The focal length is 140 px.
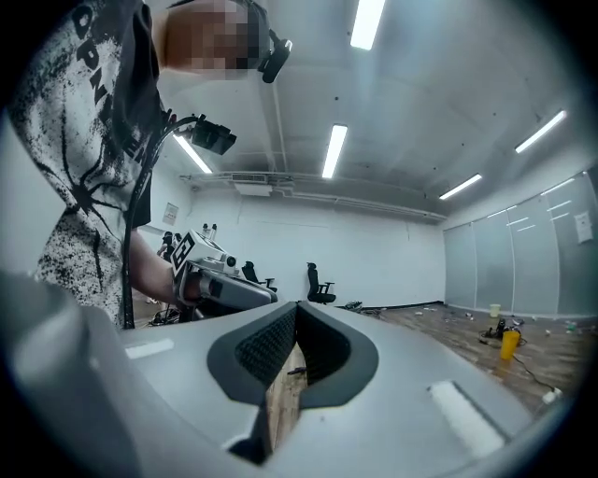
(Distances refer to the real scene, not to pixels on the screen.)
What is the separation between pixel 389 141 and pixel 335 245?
2.751m

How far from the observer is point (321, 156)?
9.654ft

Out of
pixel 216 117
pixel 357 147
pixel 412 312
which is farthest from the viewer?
pixel 412 312

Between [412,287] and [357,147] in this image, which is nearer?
[357,147]

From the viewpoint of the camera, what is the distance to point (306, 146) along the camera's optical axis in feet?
8.804

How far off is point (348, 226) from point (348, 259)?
0.914m

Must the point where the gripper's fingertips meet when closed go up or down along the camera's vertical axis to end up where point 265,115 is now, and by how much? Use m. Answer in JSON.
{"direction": "up", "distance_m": 2.124}

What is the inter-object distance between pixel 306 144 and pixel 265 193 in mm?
1614

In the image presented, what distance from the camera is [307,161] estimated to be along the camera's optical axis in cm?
308.7

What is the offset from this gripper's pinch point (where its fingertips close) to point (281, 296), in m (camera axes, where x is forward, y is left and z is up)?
(3.238, 0.407, -1.508)

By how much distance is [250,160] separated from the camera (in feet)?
9.792

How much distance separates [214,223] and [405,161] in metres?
5.451

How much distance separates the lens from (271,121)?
212.9cm

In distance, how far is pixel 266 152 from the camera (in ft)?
8.925

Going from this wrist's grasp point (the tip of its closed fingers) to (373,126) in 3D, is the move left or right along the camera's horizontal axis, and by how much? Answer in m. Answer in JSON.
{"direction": "right", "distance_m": 1.417}

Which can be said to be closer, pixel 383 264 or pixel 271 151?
pixel 271 151

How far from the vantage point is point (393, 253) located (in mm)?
3572

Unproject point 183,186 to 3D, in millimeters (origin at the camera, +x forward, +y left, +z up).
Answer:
(3465, 3475, 1453)

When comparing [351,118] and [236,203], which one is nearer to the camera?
[351,118]

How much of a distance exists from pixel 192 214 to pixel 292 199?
3.301 m

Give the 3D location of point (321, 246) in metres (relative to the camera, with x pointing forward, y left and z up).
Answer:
(3.674, -0.622, -0.313)

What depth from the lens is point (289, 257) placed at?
361.1 centimetres

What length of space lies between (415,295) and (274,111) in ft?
18.342

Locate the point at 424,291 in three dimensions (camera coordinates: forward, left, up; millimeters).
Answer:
(3226, -3803, -1739)

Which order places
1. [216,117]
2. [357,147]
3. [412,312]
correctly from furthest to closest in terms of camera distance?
[412,312] → [357,147] → [216,117]

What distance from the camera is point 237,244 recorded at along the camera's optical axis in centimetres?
371.5

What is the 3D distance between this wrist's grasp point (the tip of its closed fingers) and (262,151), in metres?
3.322
